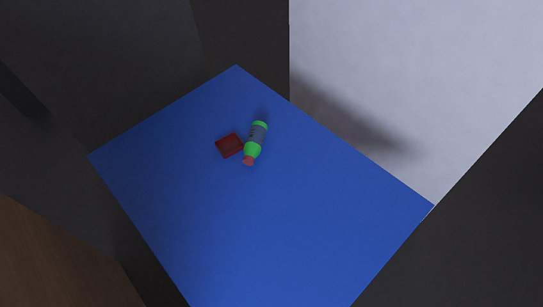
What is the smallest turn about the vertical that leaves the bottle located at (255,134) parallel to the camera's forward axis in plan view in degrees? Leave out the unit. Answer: 17
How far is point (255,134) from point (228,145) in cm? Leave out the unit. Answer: 9.0
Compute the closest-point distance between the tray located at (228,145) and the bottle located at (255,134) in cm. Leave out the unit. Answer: 0.6
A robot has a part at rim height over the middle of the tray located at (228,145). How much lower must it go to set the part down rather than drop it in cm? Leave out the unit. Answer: 1.3
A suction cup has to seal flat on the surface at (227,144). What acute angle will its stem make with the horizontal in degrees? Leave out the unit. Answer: 90
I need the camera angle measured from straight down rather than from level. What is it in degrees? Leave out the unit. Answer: 35
